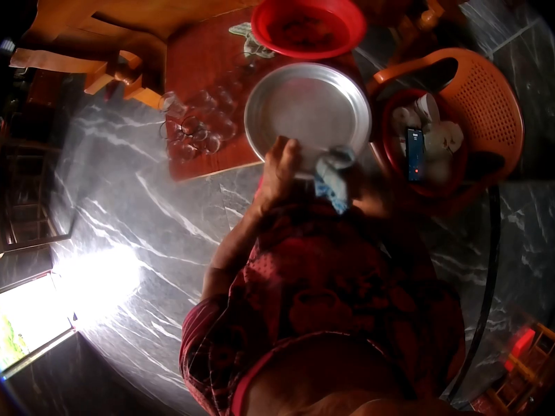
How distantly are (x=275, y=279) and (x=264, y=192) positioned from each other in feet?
0.481

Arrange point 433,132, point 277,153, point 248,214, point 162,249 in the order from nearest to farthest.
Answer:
point 277,153
point 248,214
point 433,132
point 162,249

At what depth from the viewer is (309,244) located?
1.091ft

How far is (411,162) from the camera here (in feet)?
1.657

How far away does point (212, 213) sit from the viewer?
1.035m

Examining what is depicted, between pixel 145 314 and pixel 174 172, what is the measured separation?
4.064ft

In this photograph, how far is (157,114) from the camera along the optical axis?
1044mm

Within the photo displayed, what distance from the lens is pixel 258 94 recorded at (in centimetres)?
51.4

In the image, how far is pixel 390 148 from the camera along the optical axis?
1.771 ft

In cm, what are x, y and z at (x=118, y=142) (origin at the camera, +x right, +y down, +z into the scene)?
(-111.6, -46.0, 113.8)

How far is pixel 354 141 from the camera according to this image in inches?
18.59

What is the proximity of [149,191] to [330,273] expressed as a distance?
3.873 ft

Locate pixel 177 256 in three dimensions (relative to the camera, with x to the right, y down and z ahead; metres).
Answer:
(-0.550, 0.265, 1.068)

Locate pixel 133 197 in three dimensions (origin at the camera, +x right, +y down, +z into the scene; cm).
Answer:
(-89.2, -6.7, 110.8)

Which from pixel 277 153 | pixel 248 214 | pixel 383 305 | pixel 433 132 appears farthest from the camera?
pixel 433 132

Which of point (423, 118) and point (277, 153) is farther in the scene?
point (423, 118)

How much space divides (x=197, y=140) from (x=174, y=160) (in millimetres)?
88

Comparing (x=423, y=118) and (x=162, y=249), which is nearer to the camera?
(x=423, y=118)

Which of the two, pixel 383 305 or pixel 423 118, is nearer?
pixel 383 305

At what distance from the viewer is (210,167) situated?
1.789 feet

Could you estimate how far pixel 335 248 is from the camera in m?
0.313

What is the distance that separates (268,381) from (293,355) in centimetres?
3.6

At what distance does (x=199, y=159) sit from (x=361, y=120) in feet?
1.423
